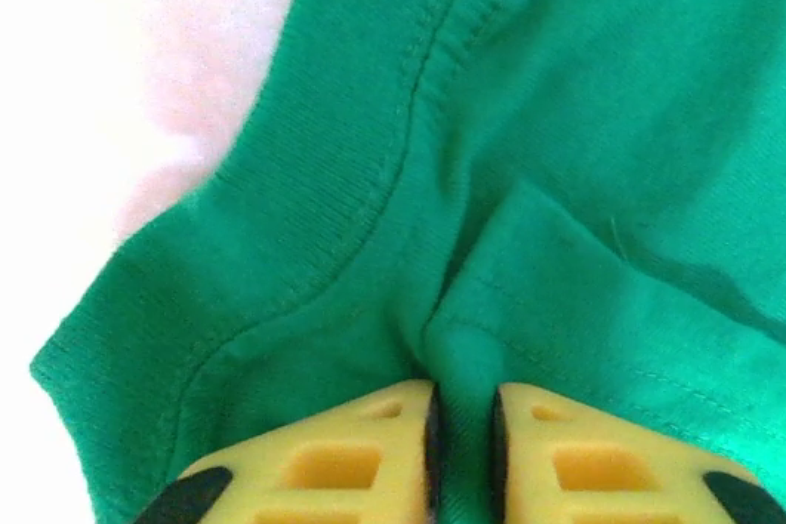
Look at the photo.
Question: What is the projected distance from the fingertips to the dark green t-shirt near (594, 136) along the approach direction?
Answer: 0.6 inches.

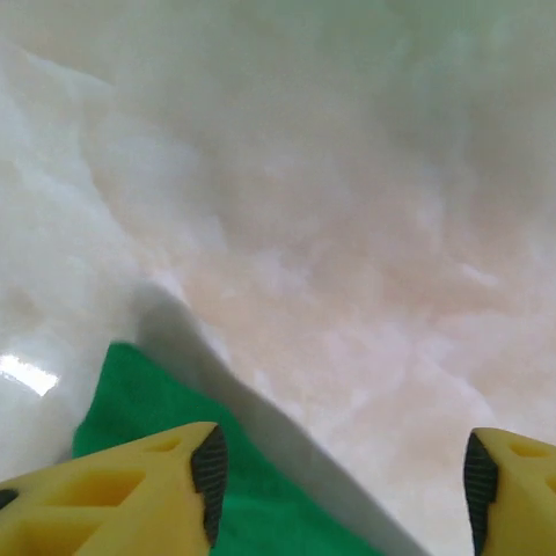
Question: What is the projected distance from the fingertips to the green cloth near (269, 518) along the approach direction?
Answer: 1.3 inches.

